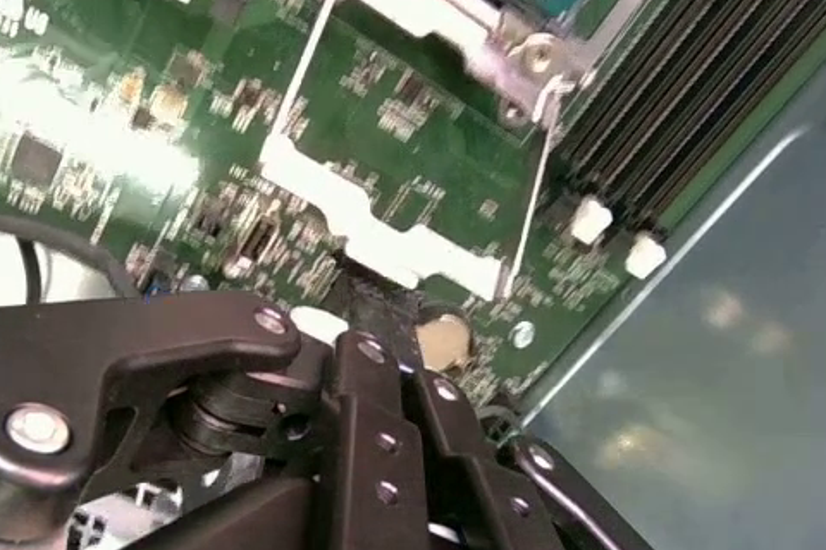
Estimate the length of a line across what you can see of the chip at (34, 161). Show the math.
Real size ≈ 1.0 cm
Edges: (17, 153), (55, 172)
Apparent size = √((55 − 17)² + (172 − 153)²) = 42 px
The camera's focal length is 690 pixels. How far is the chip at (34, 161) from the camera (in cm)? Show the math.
Distance from the camera = focal length × real size / apparent size = 690 × 1.0 / 42 = 16.4 cm
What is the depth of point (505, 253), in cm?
19.7
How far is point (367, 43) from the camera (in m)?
0.165
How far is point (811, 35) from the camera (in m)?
0.168
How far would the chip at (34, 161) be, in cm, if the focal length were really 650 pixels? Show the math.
Distance from the camera = focal length × real size / apparent size = 650 × 1.0 / 42 = 15.5 cm
